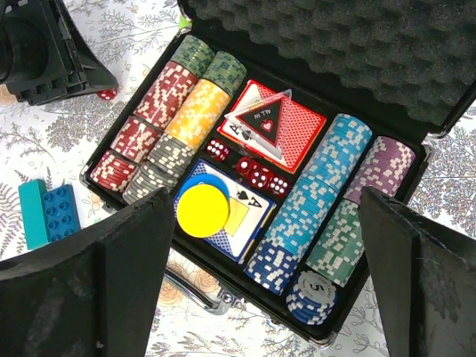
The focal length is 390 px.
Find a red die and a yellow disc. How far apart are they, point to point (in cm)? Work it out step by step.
Red die: pixel (278, 183), depth ≈ 37.2 cm
Yellow disc: pixel (202, 203), depth ≈ 36.5 cm
Gap in the image plane ≈ 7.5 cm
Depth gap = 37.2 - 36.5 = 0.7 cm
Distance = √(gap in the image plane² + depth gap²) = √(7.5² + 0.7²) = 7.5 cm
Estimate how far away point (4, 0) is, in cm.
29.2
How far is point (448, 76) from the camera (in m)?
0.287
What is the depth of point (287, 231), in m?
0.338
